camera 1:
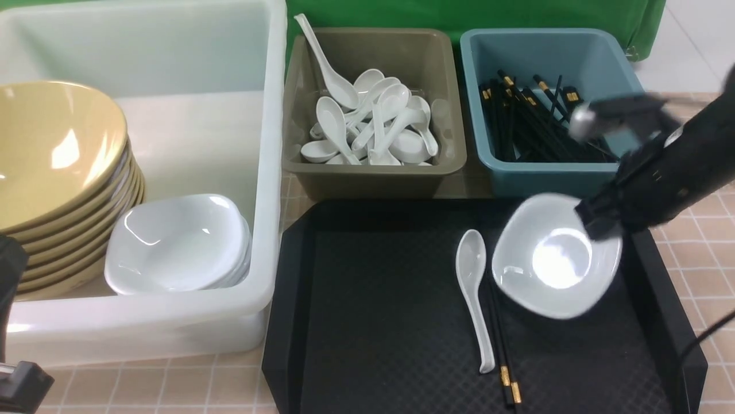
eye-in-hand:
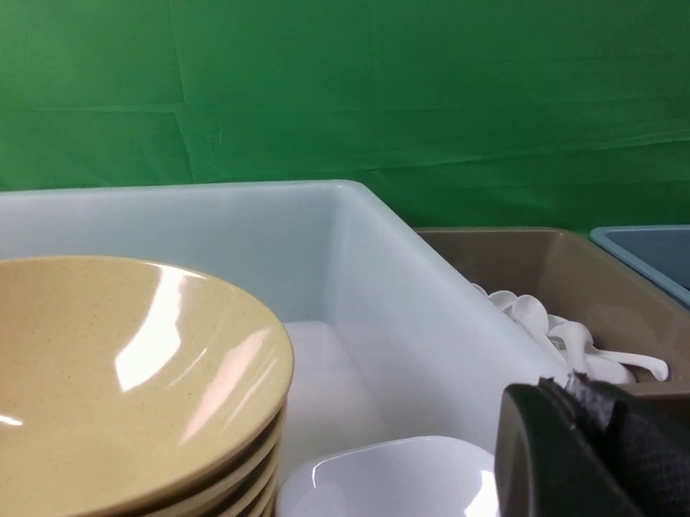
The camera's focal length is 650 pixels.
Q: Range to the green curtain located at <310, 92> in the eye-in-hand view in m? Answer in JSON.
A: {"value_m": 0.682}
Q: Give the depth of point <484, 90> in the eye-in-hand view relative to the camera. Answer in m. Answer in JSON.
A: {"value_m": 0.712}
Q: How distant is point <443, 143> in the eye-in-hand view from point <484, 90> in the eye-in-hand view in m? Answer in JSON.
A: {"value_m": 0.069}
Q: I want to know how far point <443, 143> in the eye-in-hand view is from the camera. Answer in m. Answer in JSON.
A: {"value_m": 0.728}
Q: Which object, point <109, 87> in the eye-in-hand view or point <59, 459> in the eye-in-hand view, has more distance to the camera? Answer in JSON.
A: {"value": "point <109, 87> in the eye-in-hand view"}
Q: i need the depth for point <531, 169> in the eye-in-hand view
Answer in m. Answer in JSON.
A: {"value_m": 0.756}
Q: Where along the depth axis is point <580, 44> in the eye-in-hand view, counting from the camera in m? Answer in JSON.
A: {"value_m": 0.708}
